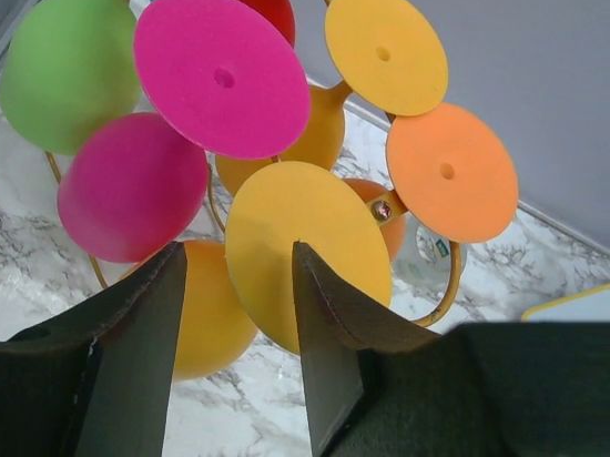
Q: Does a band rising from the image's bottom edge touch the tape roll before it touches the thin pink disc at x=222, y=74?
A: yes
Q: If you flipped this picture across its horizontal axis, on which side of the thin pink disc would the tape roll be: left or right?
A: right
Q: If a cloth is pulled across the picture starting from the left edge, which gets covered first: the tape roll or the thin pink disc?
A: the thin pink disc
